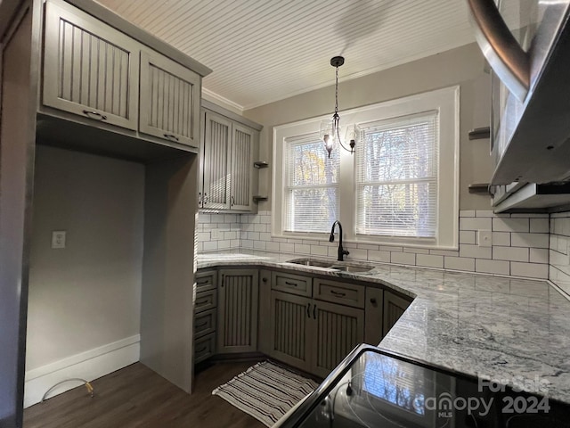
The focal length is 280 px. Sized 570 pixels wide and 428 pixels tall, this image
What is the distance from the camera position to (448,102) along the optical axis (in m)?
2.28

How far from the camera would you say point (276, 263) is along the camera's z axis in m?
2.45

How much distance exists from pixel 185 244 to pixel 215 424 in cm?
117

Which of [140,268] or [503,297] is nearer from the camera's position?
[503,297]

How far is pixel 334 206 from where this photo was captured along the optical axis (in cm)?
287

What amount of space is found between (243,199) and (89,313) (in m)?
1.72

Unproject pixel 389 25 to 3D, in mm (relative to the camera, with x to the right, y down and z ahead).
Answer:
(767, -1381, 2062)

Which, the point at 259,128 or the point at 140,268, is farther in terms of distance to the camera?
the point at 259,128

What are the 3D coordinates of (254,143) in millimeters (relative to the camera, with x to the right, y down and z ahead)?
(-361, -831, 3303)

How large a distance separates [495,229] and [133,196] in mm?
2910

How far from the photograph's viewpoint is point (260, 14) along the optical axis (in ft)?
6.49

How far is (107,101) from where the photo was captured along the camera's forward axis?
1.56m

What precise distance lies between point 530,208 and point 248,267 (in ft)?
6.82

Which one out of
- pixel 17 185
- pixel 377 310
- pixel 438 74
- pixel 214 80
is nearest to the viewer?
pixel 17 185

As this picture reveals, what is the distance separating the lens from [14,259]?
138cm

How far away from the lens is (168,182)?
2.27 meters

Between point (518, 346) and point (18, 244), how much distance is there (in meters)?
2.09

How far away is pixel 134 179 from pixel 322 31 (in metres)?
1.95

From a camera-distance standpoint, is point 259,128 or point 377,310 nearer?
point 377,310

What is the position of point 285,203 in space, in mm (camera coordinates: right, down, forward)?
(5, -116, 3191)

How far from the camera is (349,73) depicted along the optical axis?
2.73 meters

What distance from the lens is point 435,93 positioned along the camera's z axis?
233 centimetres

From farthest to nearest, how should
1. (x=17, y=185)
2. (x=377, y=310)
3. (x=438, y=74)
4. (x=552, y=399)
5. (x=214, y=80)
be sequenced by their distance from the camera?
(x=214, y=80)
(x=438, y=74)
(x=377, y=310)
(x=17, y=185)
(x=552, y=399)
